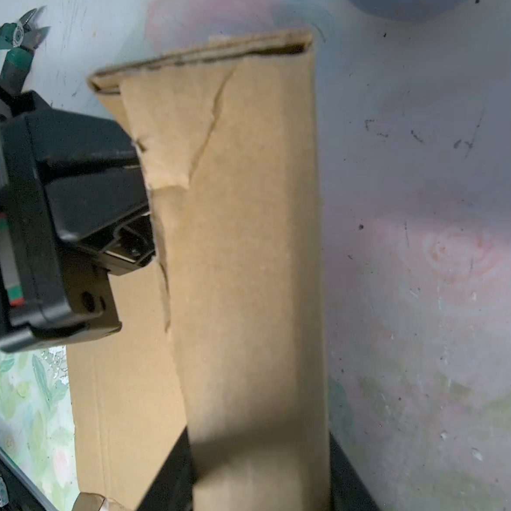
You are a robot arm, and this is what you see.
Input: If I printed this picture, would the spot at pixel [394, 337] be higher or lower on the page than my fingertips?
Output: Higher.
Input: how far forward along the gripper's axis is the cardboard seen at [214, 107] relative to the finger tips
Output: 0.7 centimeters.
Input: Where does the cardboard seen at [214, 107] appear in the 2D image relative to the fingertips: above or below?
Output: Above.
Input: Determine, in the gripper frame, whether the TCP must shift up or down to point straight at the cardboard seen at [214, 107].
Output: Up.
